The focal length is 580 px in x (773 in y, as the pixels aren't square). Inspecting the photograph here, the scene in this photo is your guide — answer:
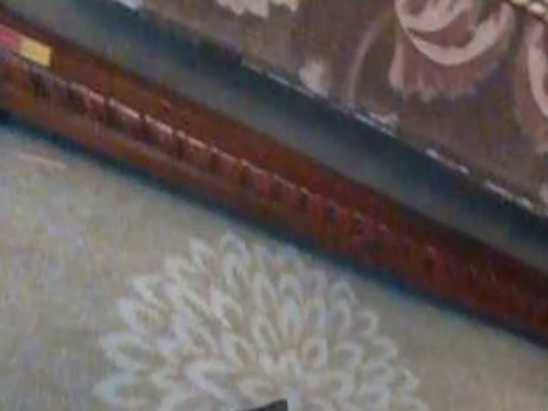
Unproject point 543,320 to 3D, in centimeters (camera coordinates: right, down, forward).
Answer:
(44.4, 14.2, 87.9)

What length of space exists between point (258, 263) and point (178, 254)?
0.11m

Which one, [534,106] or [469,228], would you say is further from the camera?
[469,228]

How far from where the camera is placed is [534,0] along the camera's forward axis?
0.59m

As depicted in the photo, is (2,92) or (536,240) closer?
(2,92)

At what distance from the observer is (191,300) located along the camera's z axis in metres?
0.76

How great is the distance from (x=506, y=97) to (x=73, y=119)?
50.3cm

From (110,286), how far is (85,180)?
0.14m

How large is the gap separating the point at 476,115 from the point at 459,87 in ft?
0.12

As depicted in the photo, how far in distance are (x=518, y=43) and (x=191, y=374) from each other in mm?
472

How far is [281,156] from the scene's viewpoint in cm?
75.7

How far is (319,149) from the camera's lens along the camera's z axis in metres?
0.76

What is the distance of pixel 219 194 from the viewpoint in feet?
2.54

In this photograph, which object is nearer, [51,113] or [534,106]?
[534,106]

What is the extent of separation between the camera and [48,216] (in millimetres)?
761

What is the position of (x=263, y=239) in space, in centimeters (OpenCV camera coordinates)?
(-1.1, 3.8, 88.3)

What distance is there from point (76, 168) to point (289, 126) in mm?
290

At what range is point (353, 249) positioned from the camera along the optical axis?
0.81 meters

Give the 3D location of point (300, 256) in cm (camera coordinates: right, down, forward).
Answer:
(4.4, 5.9, 89.1)

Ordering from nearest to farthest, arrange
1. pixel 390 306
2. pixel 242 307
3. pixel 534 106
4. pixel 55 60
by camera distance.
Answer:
pixel 534 106
pixel 55 60
pixel 242 307
pixel 390 306

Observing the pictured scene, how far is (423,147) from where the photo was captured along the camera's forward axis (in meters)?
0.65

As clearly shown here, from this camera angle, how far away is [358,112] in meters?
0.64

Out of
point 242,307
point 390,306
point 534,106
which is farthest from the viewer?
point 390,306
